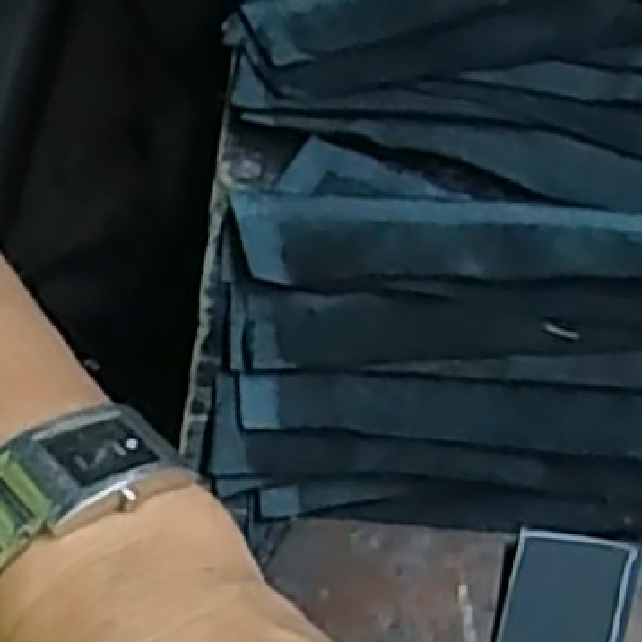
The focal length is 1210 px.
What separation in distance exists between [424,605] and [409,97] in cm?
15.7

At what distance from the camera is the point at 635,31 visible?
362 millimetres

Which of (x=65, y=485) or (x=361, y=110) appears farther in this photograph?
(x=361, y=110)

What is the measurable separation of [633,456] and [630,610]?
0.04 meters

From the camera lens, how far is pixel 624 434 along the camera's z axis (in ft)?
0.96

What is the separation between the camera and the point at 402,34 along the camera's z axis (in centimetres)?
36.4

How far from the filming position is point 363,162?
34.7cm

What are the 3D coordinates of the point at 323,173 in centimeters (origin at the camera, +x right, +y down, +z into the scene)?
(0.1, -4.1, 34.6)

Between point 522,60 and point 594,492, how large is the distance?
0.14 m

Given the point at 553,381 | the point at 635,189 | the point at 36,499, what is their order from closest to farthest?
the point at 36,499 → the point at 553,381 → the point at 635,189

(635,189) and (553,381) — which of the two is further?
(635,189)

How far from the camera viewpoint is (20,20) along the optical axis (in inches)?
28.70

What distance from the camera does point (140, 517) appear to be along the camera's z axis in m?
0.23

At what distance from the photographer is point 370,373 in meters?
0.30

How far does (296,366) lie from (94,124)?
1190 millimetres

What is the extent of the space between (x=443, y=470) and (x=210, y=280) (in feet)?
0.28

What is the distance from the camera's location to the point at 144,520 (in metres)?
0.23

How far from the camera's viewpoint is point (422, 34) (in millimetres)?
363

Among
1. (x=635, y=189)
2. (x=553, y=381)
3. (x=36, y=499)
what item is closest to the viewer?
(x=36, y=499)

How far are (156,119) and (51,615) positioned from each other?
1251 mm

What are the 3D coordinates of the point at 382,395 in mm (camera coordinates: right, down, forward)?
(16, 19, 301)

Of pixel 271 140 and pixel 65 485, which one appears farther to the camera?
pixel 271 140

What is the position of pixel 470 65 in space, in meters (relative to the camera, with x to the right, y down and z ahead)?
(0.044, -0.074, 0.360)
